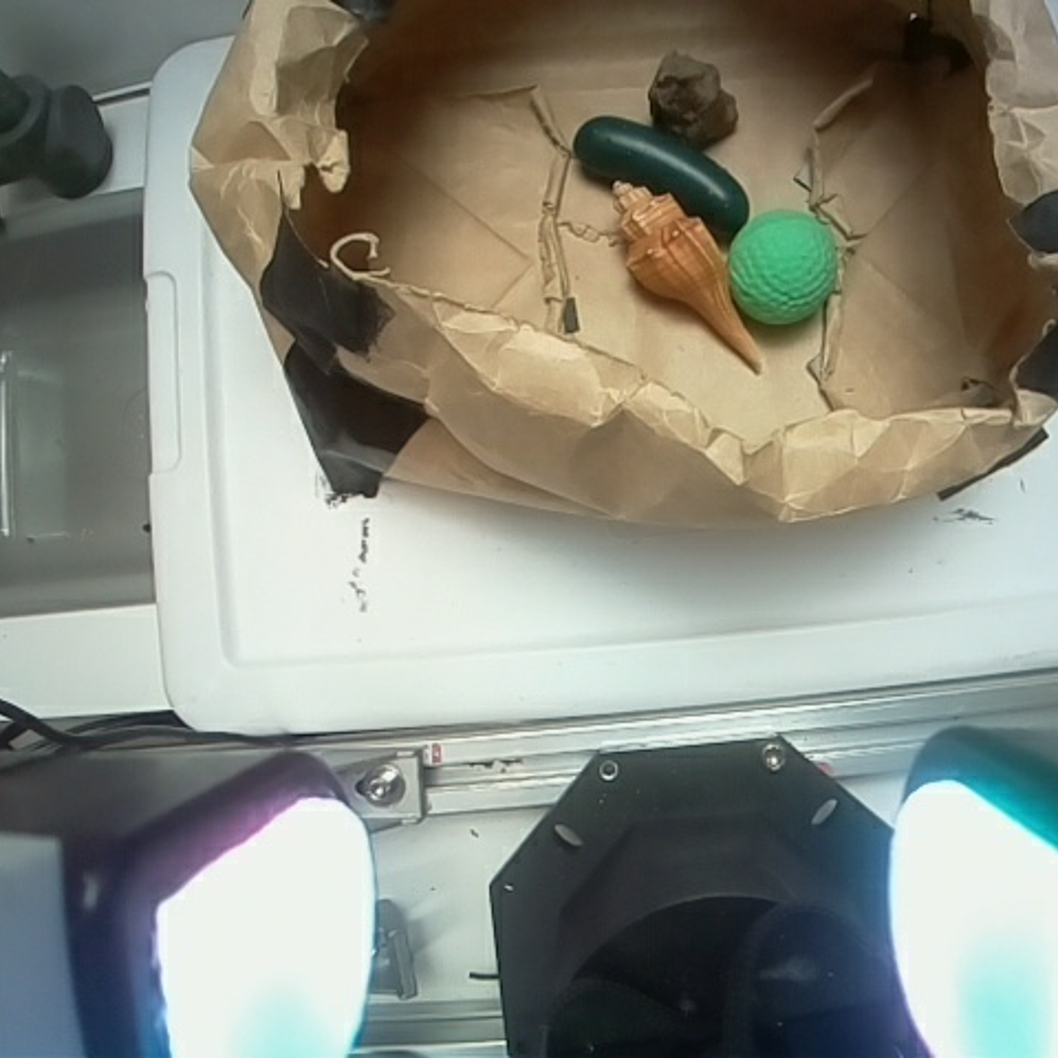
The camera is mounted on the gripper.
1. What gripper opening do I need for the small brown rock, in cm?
3.4 centimeters
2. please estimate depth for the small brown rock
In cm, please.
26.7 centimeters
